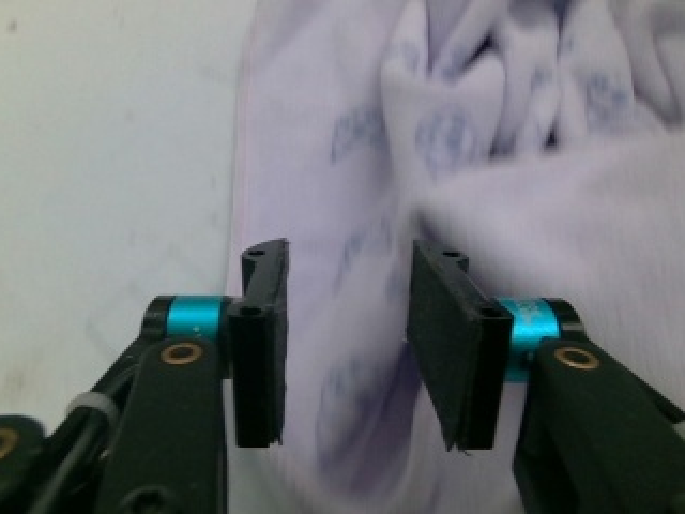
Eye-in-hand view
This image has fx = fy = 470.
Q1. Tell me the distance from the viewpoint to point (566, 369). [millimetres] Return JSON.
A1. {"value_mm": 73}

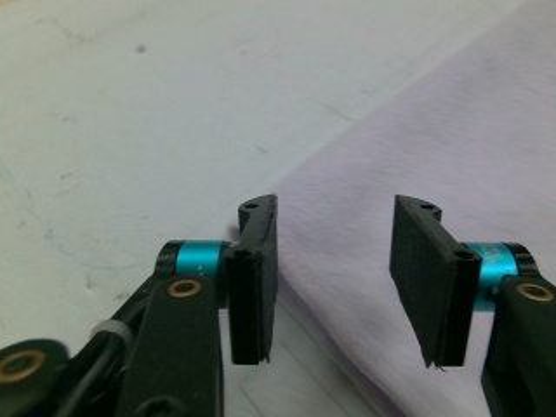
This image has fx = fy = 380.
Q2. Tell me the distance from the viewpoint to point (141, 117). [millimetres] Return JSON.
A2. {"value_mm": 189}

